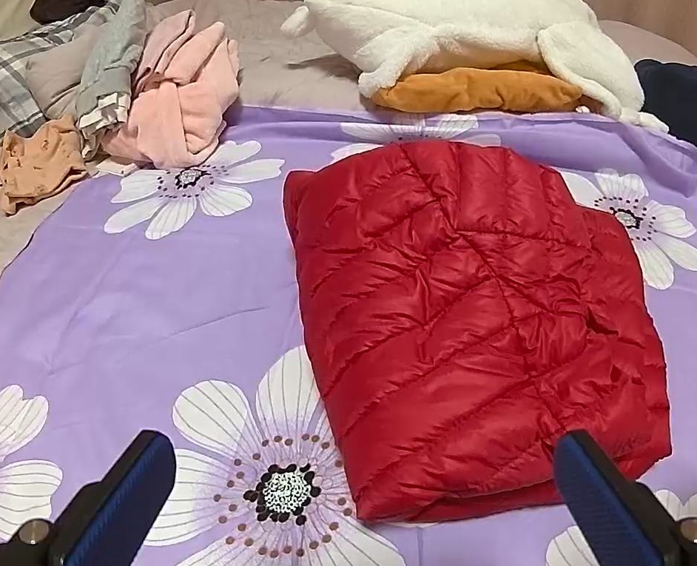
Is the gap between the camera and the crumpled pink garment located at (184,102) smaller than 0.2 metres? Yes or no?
No
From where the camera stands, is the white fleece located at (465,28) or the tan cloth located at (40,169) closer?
The white fleece
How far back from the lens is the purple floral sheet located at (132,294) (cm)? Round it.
Approx. 42 centimetres
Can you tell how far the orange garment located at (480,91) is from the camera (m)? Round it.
Approx. 0.54 metres
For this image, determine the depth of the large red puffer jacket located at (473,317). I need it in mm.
Approx. 241 millimetres
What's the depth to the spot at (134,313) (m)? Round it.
Approx. 0.40 metres
